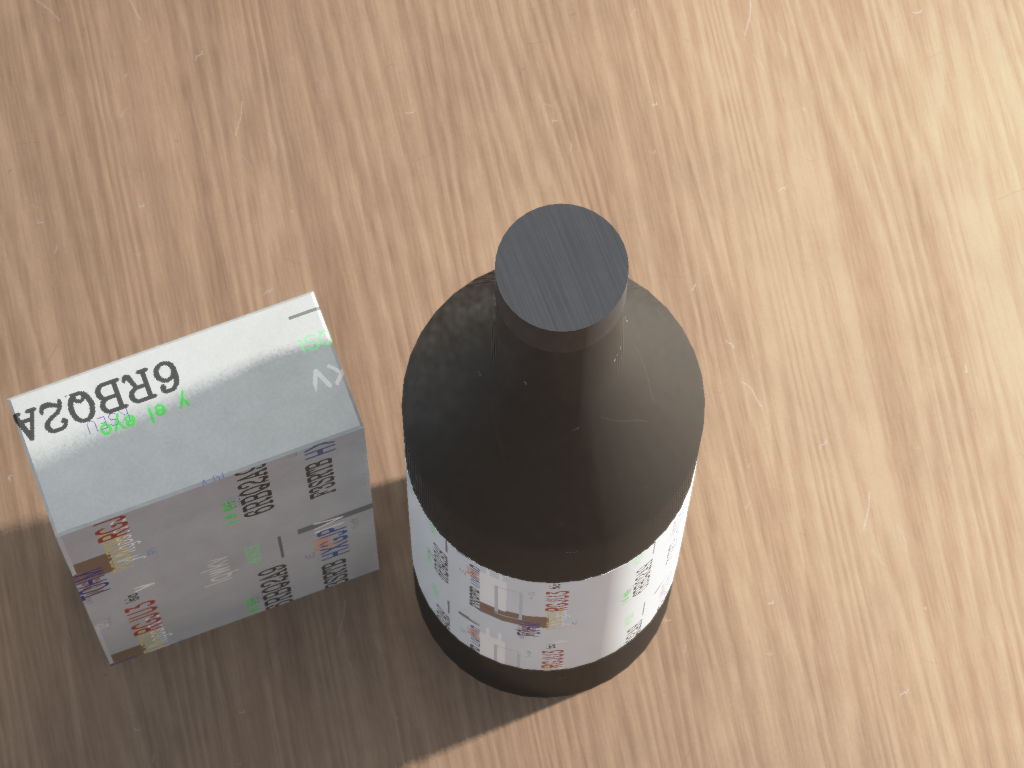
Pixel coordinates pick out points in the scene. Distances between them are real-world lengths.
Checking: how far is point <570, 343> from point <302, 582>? approx 0.28 m
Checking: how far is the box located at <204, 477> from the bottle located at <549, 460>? approx 0.10 m
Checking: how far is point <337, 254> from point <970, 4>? approx 0.21 m
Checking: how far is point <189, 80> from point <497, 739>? approx 0.22 m
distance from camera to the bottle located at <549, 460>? I'd estimate 1.00 m.
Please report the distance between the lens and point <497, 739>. 1.21 m.
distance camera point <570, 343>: Roughly 0.94 m.
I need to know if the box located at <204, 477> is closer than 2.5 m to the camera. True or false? true
